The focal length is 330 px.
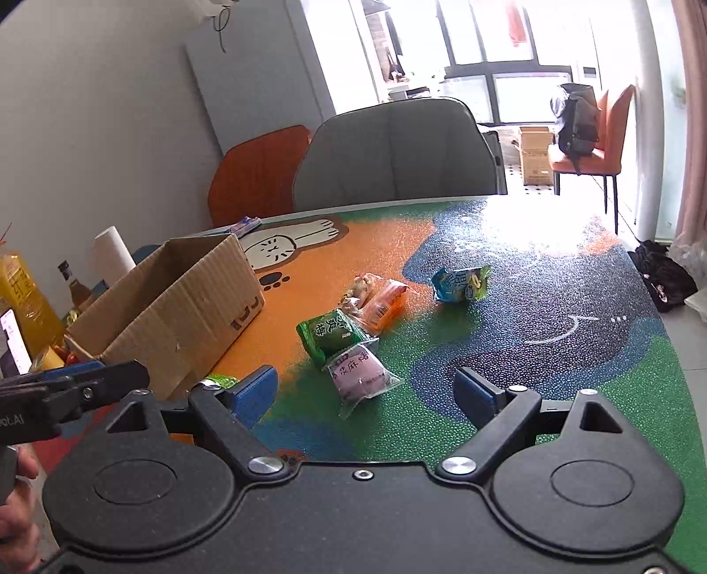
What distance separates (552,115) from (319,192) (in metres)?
2.902

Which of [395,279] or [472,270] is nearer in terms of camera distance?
[472,270]

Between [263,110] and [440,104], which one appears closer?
[440,104]

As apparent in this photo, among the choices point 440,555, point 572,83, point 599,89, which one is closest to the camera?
point 440,555

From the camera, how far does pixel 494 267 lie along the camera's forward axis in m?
0.342

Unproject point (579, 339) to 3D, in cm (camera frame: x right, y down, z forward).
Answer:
(18.1, 4.0, 23.1)

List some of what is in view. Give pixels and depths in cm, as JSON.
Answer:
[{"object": "orange chair", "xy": [256, 172], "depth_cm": 103.3}, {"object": "grey chair", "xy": [397, 150], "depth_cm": 71.7}]

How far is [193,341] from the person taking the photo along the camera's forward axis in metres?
0.294

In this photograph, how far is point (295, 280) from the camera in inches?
16.93

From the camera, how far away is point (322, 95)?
913 mm

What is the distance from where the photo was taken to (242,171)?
1.042m

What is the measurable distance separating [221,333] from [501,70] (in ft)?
10.586

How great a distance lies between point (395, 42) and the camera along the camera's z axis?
8.118 ft

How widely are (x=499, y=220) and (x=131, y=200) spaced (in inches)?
42.50

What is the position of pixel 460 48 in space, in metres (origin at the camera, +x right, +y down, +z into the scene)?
(0.900, -2.264, 2.352)

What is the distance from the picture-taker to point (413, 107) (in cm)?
66.9

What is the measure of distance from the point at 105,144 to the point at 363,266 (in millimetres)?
1001

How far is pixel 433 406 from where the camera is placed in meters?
0.227
